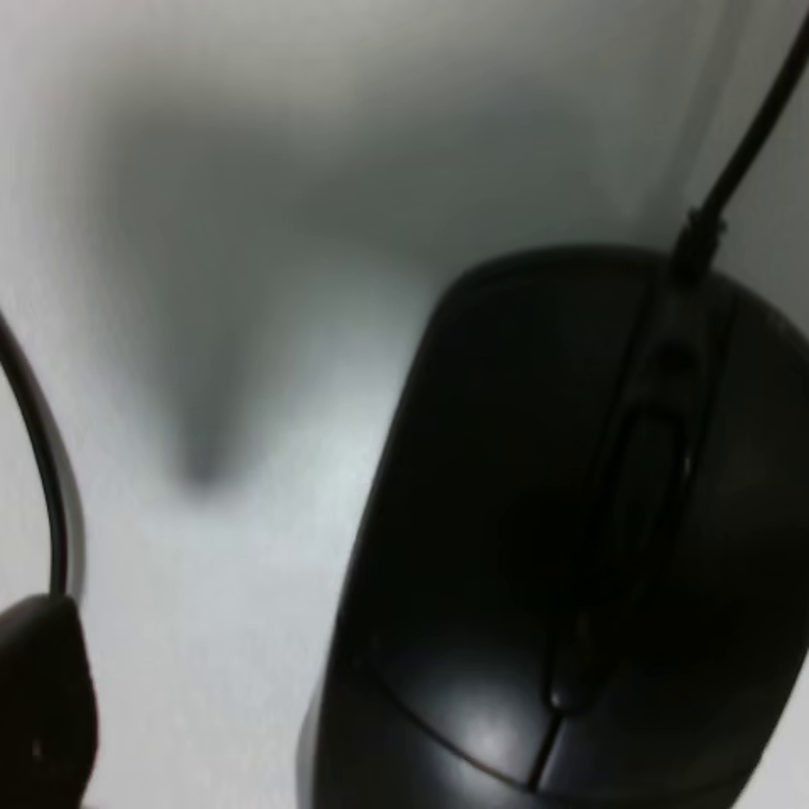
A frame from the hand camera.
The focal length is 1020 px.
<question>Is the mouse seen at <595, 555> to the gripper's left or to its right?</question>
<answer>Right</answer>
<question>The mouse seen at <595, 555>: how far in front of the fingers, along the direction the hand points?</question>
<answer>Roughly 0.3 in</answer>
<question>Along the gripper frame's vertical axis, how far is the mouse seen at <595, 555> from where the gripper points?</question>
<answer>0.4 in up</answer>
